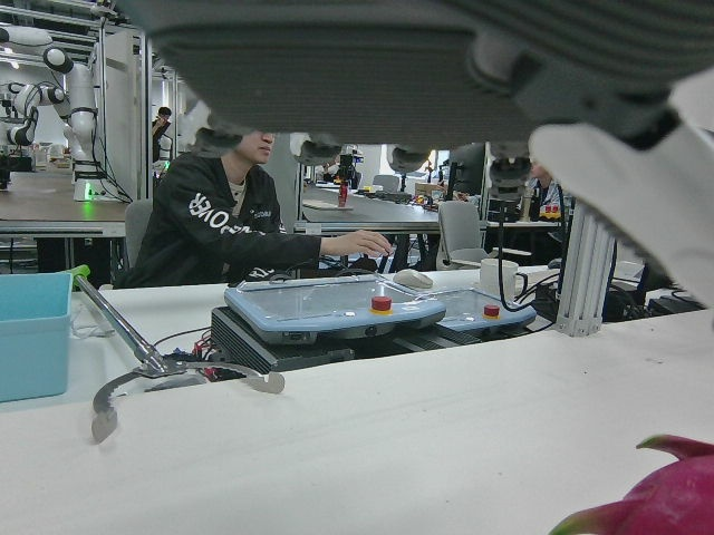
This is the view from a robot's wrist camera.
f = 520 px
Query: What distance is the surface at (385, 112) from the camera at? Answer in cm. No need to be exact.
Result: ~11 centimeters
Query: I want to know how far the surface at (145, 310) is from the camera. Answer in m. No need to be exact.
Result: ~0.93 meters
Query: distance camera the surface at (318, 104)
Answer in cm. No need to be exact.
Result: ~10 centimeters
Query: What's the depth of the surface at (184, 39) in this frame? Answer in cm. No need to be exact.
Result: ~9 centimeters
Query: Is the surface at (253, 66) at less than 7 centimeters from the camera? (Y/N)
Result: N
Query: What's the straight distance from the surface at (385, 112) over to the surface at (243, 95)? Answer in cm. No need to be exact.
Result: ~3 centimeters
